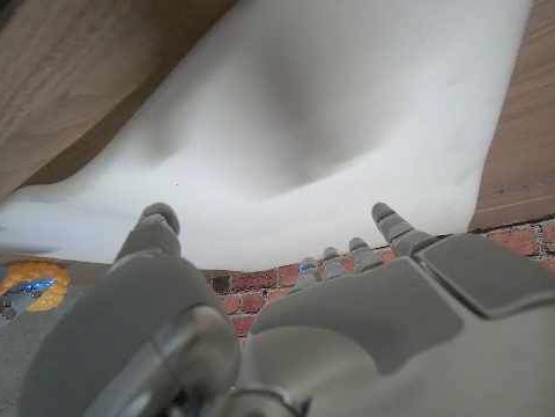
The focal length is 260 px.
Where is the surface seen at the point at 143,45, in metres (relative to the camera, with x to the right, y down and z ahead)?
(-0.069, -0.077, 0.140)

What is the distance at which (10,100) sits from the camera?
0.167 m

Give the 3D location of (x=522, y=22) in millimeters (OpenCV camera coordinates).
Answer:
(133, -92, 134)

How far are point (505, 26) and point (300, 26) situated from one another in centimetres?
11.1

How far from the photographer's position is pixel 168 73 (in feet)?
0.511

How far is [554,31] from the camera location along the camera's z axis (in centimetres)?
14.3

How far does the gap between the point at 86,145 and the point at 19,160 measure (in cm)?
6.4

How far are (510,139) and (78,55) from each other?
1.158ft

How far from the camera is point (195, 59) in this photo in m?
0.146

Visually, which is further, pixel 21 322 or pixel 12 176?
pixel 21 322

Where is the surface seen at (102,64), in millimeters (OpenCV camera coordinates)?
(-95, -72, 148)

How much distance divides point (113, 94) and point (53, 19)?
4.4cm

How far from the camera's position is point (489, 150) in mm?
259

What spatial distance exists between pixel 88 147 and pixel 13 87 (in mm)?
59

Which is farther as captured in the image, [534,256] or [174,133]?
[534,256]

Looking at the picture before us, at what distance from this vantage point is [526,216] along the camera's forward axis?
1.735ft

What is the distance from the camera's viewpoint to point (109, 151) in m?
0.217

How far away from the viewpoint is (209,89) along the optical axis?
16.2 cm

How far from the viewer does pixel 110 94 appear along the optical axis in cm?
16.7

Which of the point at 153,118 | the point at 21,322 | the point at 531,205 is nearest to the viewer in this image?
the point at 153,118

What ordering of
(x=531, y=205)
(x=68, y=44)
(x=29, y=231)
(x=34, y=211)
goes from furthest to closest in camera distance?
1. (x=531, y=205)
2. (x=29, y=231)
3. (x=34, y=211)
4. (x=68, y=44)

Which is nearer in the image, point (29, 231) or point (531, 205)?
point (29, 231)

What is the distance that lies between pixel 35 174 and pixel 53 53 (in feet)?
0.494
